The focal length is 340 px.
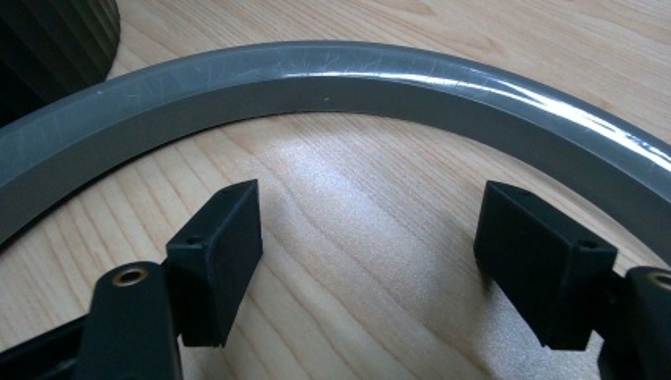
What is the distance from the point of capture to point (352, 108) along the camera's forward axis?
0.130 meters

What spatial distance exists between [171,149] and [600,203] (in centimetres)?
14.8

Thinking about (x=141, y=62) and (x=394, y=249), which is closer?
(x=394, y=249)

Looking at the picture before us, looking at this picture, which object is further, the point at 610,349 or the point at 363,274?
the point at 363,274

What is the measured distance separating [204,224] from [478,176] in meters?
0.091

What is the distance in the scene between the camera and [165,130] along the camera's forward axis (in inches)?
4.69

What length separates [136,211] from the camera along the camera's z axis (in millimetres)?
113

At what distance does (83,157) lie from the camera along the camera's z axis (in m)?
0.110

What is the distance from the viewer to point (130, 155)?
0.391 ft

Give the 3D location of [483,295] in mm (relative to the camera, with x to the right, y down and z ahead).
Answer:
(43, 30, 99)

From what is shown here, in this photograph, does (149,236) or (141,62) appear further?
(141,62)

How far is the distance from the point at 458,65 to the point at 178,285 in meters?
0.107

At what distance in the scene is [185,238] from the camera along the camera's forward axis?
0.211 feet

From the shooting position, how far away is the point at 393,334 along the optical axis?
0.094 meters

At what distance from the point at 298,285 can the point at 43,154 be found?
0.086 m

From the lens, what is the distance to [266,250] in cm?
10.6

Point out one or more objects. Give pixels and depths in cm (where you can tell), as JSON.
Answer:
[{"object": "grey plastic ring", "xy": [333, 78]}, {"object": "dark ribbed bin", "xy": [54, 40], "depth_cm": 11.7}]

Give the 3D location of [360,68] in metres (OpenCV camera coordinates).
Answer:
(0.009, -0.042, 0.117)
